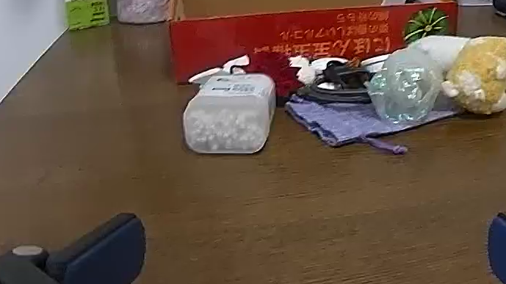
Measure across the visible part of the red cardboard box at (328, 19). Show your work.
Real size ≈ 32.6 cm
Opposite edges: (169, 34), (456, 8)
Size in the image = √((456 − 169)² + (34 − 8)²) = 288 px
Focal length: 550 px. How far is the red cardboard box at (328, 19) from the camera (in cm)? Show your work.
Depth = focal length × real size / size in the image = 550 × 32.6 / 288 = 62.3 cm
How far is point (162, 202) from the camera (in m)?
0.367
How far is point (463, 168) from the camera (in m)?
0.401
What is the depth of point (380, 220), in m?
0.343
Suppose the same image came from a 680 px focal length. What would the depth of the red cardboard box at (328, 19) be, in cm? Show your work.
Depth = focal length × real size / size in the image = 680 × 32.6 / 288 = 77.0 cm
